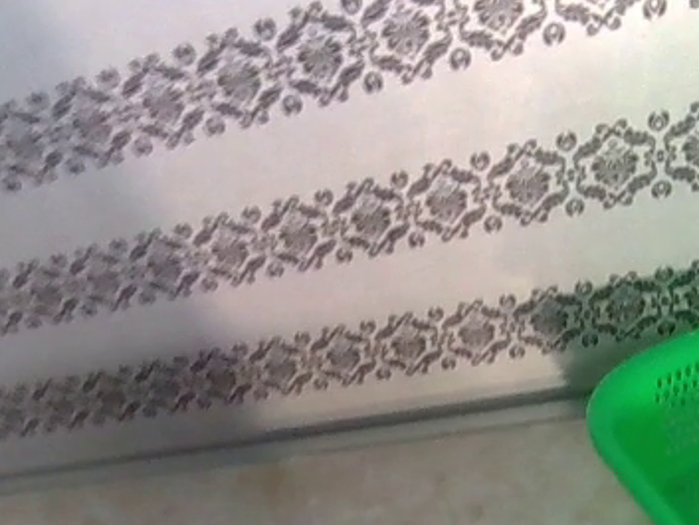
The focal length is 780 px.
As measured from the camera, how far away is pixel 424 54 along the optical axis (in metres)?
0.541

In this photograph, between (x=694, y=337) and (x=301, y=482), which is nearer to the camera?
(x=694, y=337)

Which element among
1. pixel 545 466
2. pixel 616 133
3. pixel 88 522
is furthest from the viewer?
pixel 88 522

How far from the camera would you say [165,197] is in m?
0.612

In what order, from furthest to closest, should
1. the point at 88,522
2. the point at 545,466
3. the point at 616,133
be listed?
the point at 88,522, the point at 545,466, the point at 616,133

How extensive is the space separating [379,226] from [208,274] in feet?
0.492

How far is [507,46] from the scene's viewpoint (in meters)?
0.536

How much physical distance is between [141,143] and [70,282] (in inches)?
6.23

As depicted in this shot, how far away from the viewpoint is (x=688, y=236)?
0.614 metres

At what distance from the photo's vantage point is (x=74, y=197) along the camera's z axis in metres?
0.615

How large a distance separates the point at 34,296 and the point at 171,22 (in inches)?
11.30

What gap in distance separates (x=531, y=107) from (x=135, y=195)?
11.84 inches

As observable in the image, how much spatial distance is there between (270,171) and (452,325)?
0.678 ft

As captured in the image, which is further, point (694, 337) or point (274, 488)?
point (274, 488)

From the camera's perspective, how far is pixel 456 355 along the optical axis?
693 millimetres

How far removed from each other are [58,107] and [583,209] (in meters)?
0.396

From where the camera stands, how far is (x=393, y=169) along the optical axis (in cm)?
59.2

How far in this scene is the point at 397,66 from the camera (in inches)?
21.53

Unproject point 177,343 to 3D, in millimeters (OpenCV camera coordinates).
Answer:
(-158, 74, 701)

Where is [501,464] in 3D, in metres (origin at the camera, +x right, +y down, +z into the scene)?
(0.126, 0.168, 0.645)

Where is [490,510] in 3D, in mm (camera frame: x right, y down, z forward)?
(111, 196, 612)

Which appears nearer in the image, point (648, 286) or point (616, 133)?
point (616, 133)

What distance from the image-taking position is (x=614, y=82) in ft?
1.795
